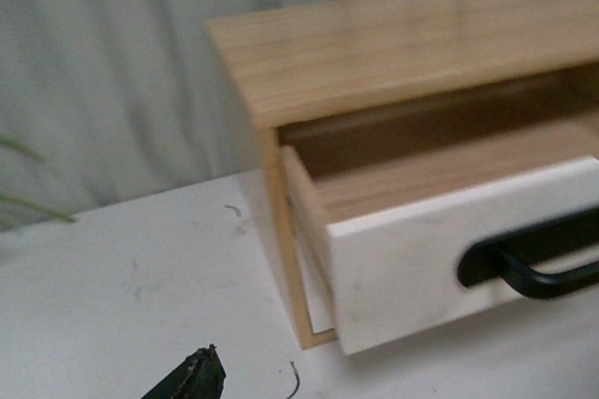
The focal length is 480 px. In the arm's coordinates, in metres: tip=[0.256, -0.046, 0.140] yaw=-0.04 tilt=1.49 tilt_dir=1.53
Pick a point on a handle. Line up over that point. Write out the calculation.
Handle: pixel (531, 283)
Going straight down, the gripper lands: below the image
Error right in the image ≈ 0.070 m
Error up in the image ≈ 0.097 m
Image right, in the arm's axes = (cos(yaw), sin(yaw)) = (cos(-0.04), sin(-0.04)) = (0.999, -0.040)
Image up, in the arm's axes = (-sin(yaw), cos(yaw)) = (0.040, 0.999)
Move = error right × image right + error up × image up = 0.070 × (0.999, -0.040) + 0.097 × (0.040, 0.999) = (0.074, 0.094) m
Goal = tip + move = (0.256, -0.046) + (0.074, 0.094) = (0.330, 0.048) m
Distance to move = √(0.074² + 0.094²) = 0.120 m
Lined up before the move (within 0.02 m)? 0.120 ≥ 0.02, so no
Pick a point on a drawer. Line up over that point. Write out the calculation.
Drawer: pixel (397, 186)
Going straight down, the gripper lands: below the image
Error right in the image ≈ 0.020 m
Error up in the image ≈ 0.238 m
Image right, in the arm's axes = (cos(yaw), sin(yaw)) = (cos(-0.04), sin(-0.04)) = (0.999, -0.040)
Image up, in the arm's axes = (-sin(yaw), cos(yaw)) = (0.040, 0.999)
Move = error right × image right + error up × image up = 0.020 × (0.999, -0.040) + 0.238 × (0.040, 0.999) = (0.029, 0.237) m
Goal = tip + move = (0.256, -0.046) + (0.029, 0.237) = (0.285, 0.191) m
Distance to move = √(0.029² + 0.237²) = 0.239 m
Lined up before the move (within 0.02 m)? 0.239 ≥ 0.02, so no
